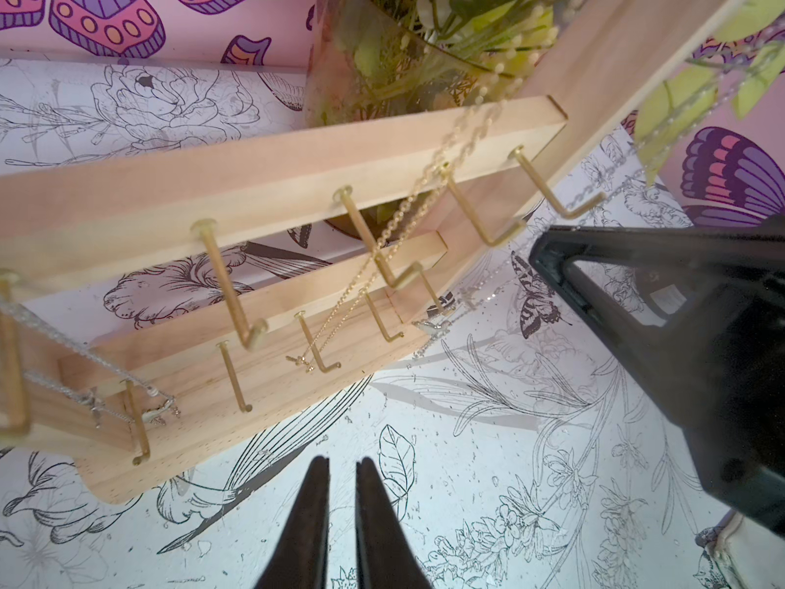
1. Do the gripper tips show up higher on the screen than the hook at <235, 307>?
No.
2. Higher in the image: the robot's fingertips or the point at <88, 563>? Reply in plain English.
In the image, the robot's fingertips appear higher than the point at <88, 563>.
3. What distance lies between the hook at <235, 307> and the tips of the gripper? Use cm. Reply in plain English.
Right now, the hook at <235, 307> is 5.6 centimetres from the gripper tips.
